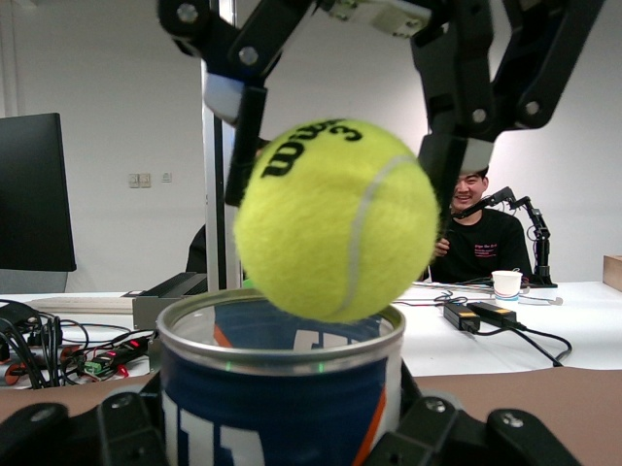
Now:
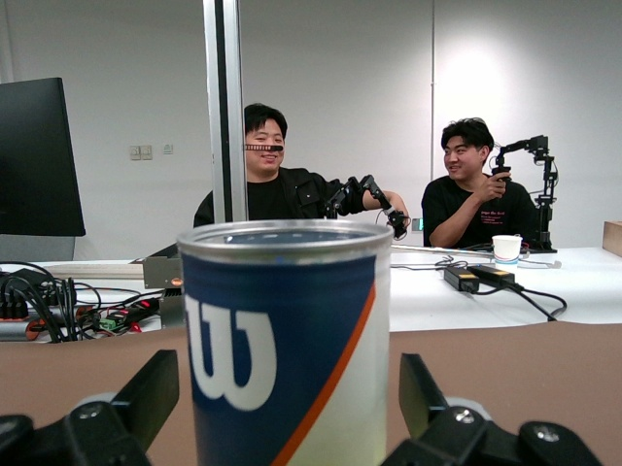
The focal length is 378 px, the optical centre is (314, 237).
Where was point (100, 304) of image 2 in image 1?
[87, 343]
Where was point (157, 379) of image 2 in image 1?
on the gripper
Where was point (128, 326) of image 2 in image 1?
[115, 369]
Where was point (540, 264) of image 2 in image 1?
[542, 300]
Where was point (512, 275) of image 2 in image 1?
[514, 313]
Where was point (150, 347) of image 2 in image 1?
hidden
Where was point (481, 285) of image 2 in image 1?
[482, 324]
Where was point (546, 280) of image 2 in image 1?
[548, 318]
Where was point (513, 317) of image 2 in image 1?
[517, 362]
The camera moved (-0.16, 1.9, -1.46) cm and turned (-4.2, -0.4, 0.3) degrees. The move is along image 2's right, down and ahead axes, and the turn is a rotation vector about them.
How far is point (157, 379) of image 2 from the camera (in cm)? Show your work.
In image 1: it moves with the camera, so can't triangulate
Depth ~ 13.1 cm
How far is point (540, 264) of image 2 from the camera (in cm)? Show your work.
In image 1: (542, 300)
Lens distortion: small
Without the rotation = (542, 300) rotated by (4.2, 0.4, -0.3) degrees = (544, 271)
Shift in y = 271 - 264 = 7 px, too small to triangulate
Depth ~ 101.2 cm
